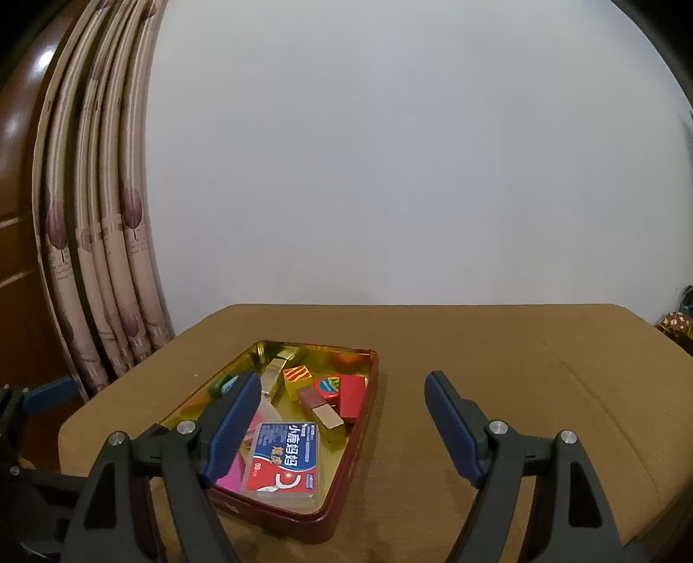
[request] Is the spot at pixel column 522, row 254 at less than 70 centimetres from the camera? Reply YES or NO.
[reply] YES
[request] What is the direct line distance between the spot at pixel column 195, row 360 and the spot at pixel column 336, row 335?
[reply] 266 millimetres
